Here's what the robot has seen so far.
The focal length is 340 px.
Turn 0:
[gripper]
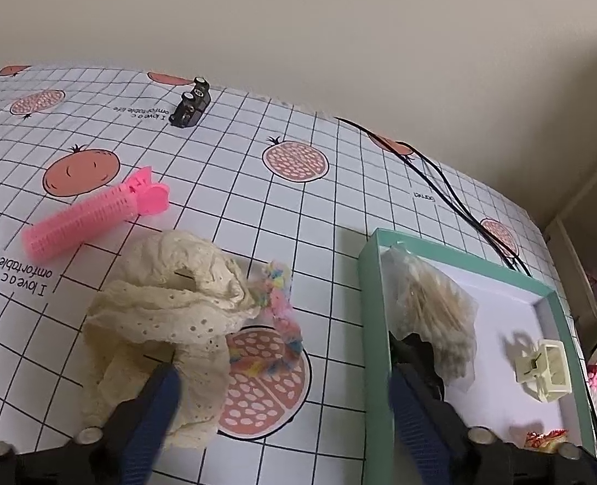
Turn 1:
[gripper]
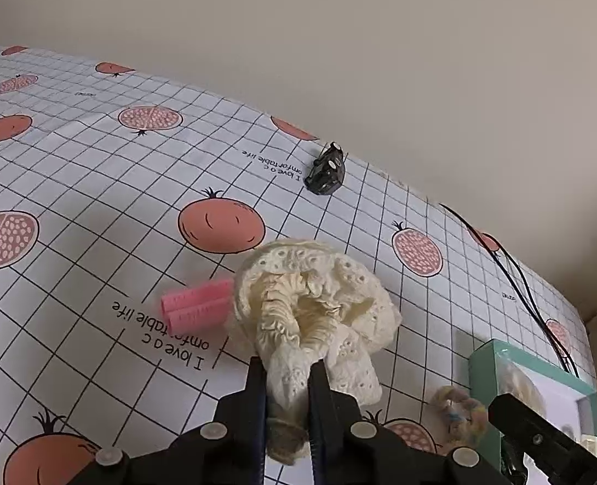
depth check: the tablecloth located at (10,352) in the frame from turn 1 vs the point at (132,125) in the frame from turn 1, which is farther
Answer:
The point at (132,125) in the frame from turn 1 is the farther one.
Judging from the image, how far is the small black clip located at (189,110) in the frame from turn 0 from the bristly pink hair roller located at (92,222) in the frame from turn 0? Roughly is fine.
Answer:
About 16 centimetres, straight-line.
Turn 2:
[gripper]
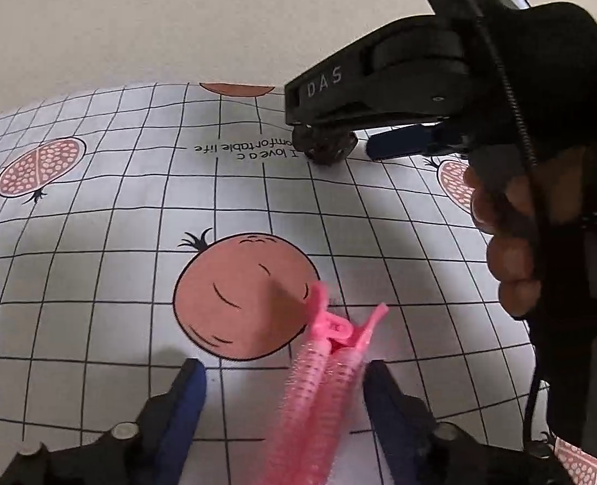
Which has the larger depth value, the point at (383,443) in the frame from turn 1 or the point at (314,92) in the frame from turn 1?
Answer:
The point at (314,92) in the frame from turn 1 is further away.
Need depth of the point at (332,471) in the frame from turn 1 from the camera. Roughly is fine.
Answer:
Roughly 6 centimetres from the viewpoint.
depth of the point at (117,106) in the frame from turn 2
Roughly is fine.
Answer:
24 centimetres.
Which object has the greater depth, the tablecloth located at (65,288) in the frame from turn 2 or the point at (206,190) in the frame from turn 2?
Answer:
The point at (206,190) in the frame from turn 2 is more distant.
